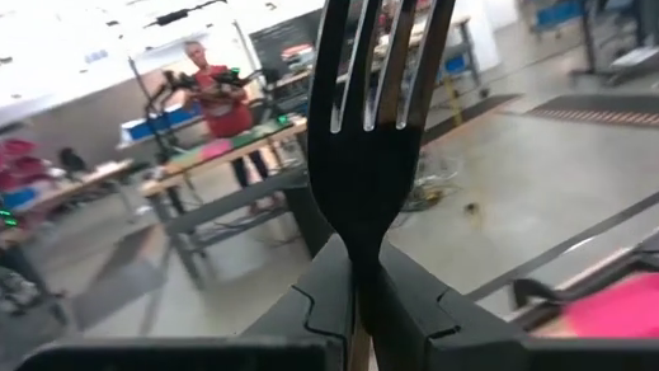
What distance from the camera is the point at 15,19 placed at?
4314mm

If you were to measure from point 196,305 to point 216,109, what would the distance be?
159.0 cm

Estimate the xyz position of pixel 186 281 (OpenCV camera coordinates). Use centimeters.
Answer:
(-109.9, 73.3, 312.7)

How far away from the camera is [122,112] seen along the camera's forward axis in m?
5.030

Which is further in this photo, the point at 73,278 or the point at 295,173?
the point at 73,278

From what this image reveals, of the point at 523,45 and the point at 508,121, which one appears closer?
the point at 508,121

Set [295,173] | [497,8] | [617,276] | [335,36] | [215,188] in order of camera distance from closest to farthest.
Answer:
[335,36]
[617,276]
[295,173]
[215,188]
[497,8]

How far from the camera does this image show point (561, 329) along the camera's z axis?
1.712ft

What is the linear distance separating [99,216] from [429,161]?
4.707 m

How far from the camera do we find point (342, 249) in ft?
0.309

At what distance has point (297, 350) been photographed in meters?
0.035

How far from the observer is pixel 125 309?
119.90 inches

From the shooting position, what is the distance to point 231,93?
3.384m

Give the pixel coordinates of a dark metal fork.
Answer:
[375,113]

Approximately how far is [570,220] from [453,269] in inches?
26.61

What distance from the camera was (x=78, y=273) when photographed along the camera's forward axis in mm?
4139

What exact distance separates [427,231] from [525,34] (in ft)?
14.481

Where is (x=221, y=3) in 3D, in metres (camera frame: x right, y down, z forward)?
(-0.895, -1.509, 3.355)
